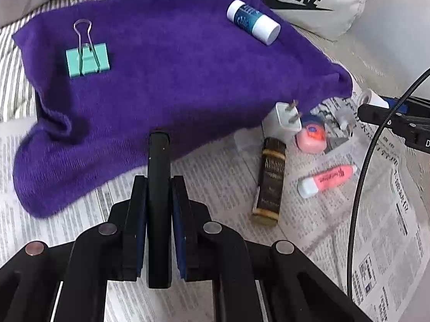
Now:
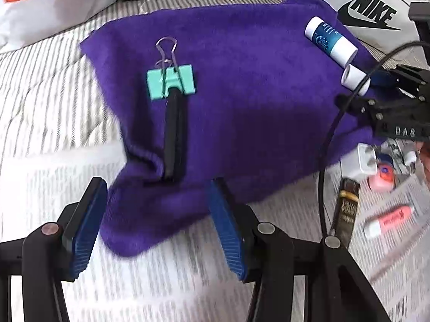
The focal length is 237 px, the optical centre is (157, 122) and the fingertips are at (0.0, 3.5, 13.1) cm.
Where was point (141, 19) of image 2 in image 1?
[67, 8]
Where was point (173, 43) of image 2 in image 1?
[88, 24]
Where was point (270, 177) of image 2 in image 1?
[180, 136]
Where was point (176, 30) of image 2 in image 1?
[98, 17]
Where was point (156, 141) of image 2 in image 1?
[70, 108]
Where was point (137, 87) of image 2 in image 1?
[56, 64]
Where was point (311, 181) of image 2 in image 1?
[228, 142]
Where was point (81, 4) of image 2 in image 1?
[18, 0]
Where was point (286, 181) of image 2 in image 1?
[200, 143]
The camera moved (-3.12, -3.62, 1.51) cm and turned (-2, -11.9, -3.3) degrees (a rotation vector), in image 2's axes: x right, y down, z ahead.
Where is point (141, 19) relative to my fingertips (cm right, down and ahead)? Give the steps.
Match in image 1: (67, 8)
Lens distortion: too large to triangulate
Depth by eye ≈ 24.4 cm
Right of the camera ≈ -1.8 cm
Down from the camera ≈ -11.4 cm
From the fingertips = (right, down, depth) − fingertips = (-1.8, -11.4, 24.4) − (0.0, 3.5, 13.1) = (-1.8, -14.9, 11.3) cm
Between the fingers? no
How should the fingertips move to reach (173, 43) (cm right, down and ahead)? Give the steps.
Match in image 1: (88, 24)
Lens distortion: too large to triangulate
Depth by eye ≈ 25.6 cm
Right of the camera ≈ 1.7 cm
Down from the camera ≈ -9.0 cm
From the fingertips = (right, down, depth) − fingertips = (1.7, -9.0, 25.6) − (0.0, 3.5, 13.1) = (1.7, -12.5, 12.5) cm
Between the fingers? no
